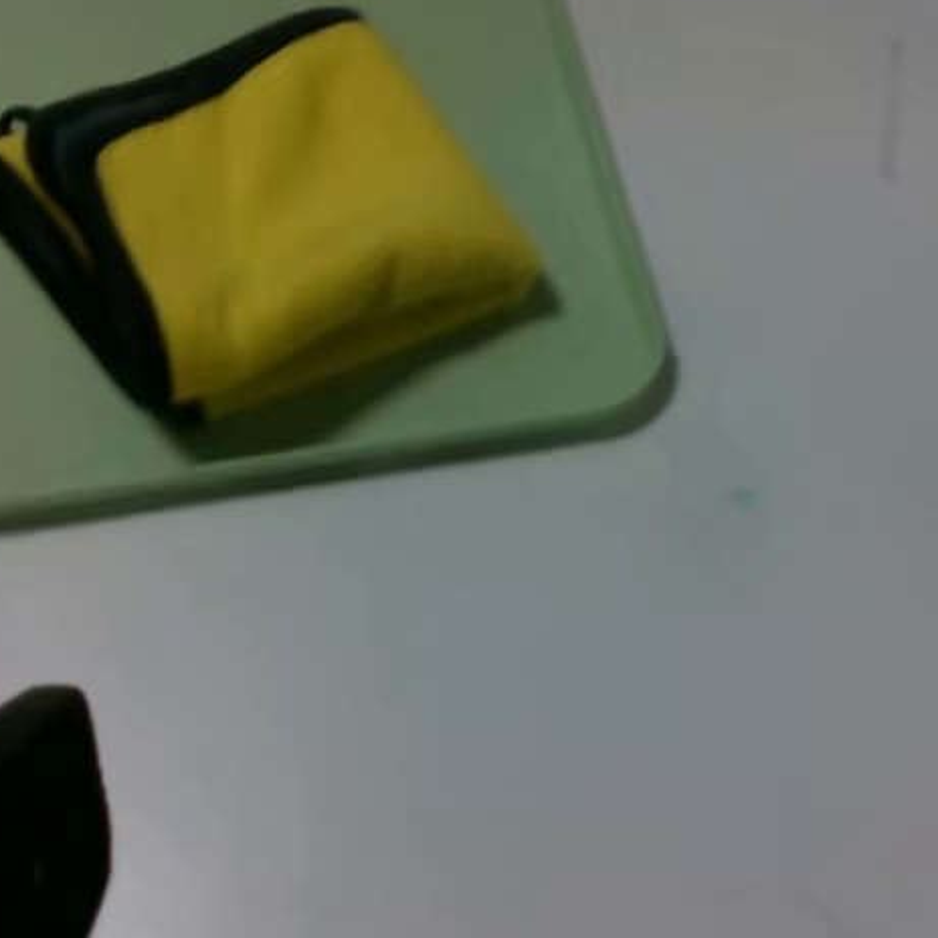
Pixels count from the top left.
In this image, is the black edging at (110, 306) less than 19 cm from the tips of the fingers?
A) Yes
B) No
=> B
Where along the depth axis is the tray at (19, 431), counting from the camera?
A) 88.9 cm
B) 41.4 cm
C) 19.3 cm
=> B
Is the tray on the gripper's right or left side?
A) right
B) left
=> B
